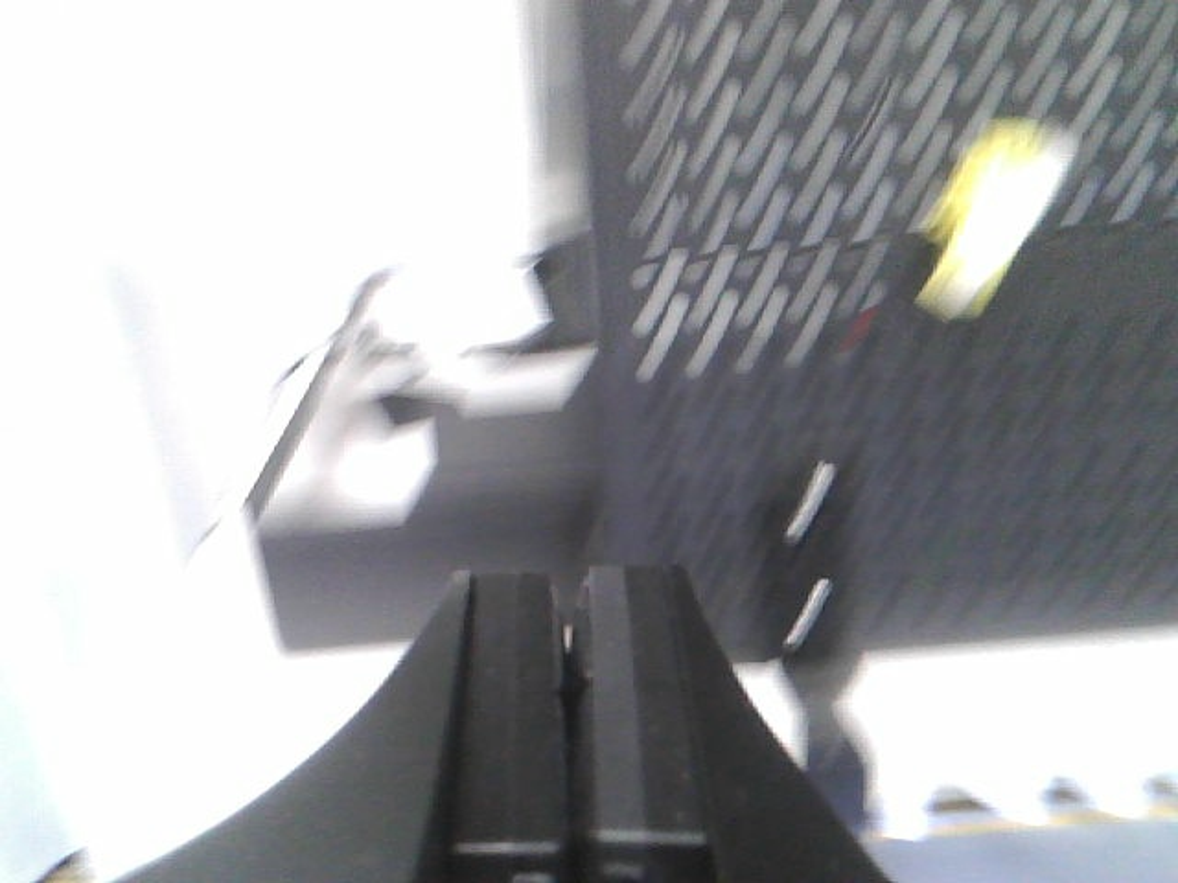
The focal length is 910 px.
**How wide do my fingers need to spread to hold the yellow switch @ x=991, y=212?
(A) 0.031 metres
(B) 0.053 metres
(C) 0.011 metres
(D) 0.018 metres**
A

